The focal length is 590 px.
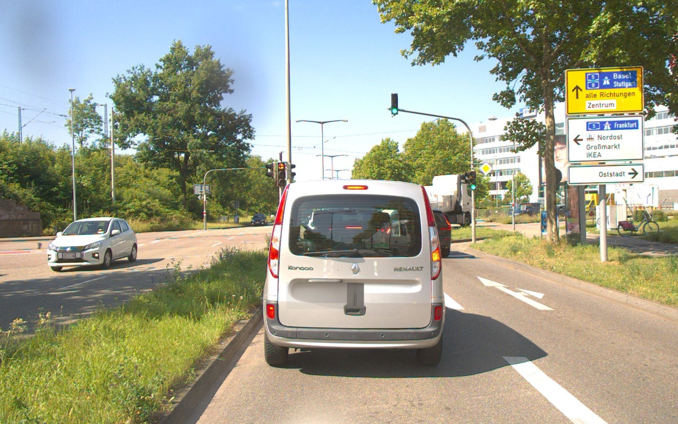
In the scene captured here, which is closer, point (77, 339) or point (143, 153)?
point (77, 339)

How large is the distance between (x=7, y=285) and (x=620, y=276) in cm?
1393

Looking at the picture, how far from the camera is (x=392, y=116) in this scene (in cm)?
2392

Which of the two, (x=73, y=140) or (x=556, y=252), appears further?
(x=73, y=140)

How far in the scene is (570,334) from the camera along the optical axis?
7.41m

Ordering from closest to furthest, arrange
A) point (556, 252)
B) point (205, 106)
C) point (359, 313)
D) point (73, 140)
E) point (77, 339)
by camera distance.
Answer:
1. point (359, 313)
2. point (77, 339)
3. point (556, 252)
4. point (73, 140)
5. point (205, 106)

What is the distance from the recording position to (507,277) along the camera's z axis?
13.9 metres

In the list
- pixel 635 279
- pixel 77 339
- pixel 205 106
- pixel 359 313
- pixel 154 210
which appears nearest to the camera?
pixel 359 313

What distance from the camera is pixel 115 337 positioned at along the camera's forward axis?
6.00 meters

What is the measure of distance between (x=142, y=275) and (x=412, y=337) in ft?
37.0

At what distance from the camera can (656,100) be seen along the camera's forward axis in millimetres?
18832

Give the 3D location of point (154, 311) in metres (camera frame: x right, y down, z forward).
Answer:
(-2.23, 1.14, 7.10)

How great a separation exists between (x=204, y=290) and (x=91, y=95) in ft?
172

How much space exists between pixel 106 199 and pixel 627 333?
46.8 m

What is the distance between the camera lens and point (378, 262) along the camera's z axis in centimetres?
533

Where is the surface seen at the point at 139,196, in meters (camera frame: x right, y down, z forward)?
(-17.35, -1.32, 51.13)

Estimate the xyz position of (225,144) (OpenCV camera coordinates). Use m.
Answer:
(-14.19, -8.10, 73.64)

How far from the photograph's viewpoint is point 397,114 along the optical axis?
23.9 metres

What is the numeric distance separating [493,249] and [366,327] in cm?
1591

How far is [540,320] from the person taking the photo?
27.6ft

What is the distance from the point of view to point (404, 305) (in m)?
5.34

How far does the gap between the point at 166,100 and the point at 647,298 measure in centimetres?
7099

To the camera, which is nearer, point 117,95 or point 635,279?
point 635,279
